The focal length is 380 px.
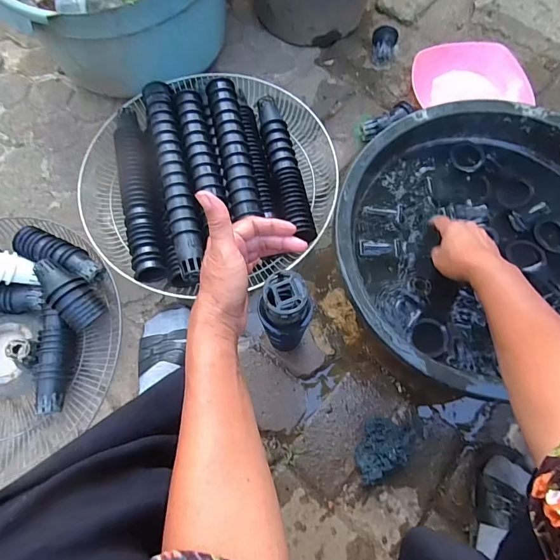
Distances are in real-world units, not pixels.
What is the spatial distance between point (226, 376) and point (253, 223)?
0.464ft

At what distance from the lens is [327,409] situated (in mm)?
603

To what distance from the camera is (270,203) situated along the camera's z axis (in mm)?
633

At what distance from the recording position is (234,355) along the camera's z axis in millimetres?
308

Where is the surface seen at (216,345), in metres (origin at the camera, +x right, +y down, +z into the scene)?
(-0.050, 0.051, 0.299)

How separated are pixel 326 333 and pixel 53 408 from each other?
1.412 feet

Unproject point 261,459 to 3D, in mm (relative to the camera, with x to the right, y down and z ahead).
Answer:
(-14, 135, 284)

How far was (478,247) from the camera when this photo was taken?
0.43m

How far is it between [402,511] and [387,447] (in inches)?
3.88

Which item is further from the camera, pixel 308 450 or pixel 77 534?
pixel 308 450

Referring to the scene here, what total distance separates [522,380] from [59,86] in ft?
3.10

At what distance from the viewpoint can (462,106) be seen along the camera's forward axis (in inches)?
21.93

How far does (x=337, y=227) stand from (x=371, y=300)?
10.9cm

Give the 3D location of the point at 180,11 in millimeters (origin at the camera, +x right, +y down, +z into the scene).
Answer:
(-163, -438, 616)

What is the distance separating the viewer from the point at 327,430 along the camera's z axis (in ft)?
1.95

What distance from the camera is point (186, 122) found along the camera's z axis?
64.2cm

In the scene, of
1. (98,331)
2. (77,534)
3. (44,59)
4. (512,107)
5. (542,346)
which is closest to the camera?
(77,534)

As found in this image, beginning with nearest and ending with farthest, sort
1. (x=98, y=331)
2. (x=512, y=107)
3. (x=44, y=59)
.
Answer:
(x=512, y=107)
(x=98, y=331)
(x=44, y=59)

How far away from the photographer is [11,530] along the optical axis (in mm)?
200

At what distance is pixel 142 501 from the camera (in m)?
0.27

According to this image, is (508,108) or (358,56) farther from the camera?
(358,56)

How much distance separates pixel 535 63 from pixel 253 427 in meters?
0.99
